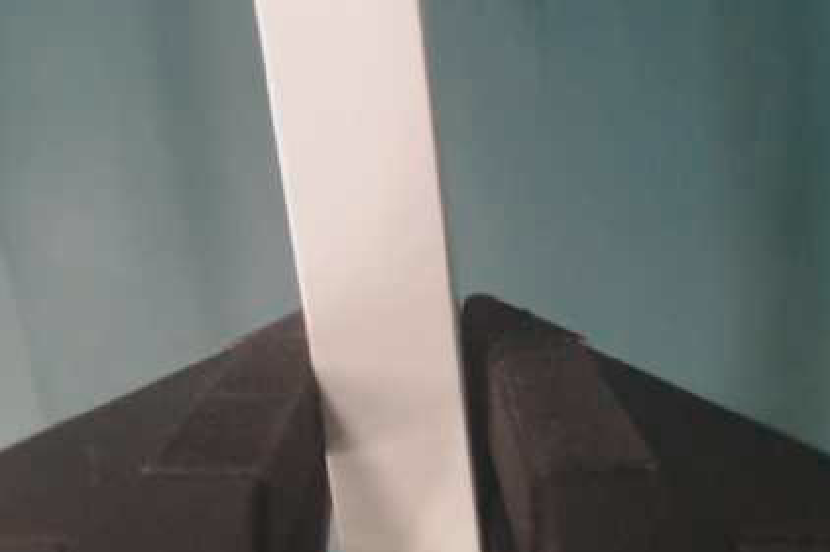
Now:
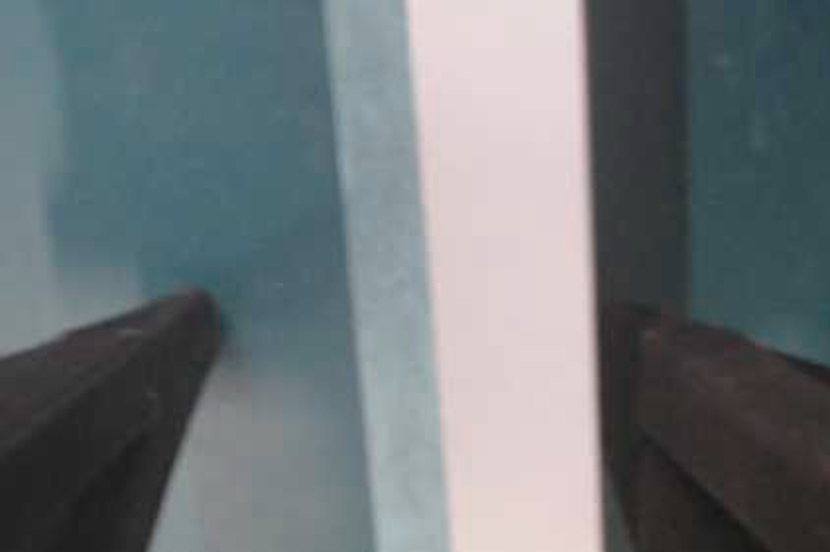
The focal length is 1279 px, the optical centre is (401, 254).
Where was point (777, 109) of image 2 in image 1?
out of view
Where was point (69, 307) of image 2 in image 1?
out of view
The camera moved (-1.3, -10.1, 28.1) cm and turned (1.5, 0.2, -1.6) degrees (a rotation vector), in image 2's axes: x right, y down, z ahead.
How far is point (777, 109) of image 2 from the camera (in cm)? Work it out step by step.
In image 1: out of view, so can't triangulate
Depth by eye ≈ 15.1 cm
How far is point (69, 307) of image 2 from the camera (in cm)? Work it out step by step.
In image 1: out of view, so can't triangulate
Depth by eye ≈ 16.7 cm
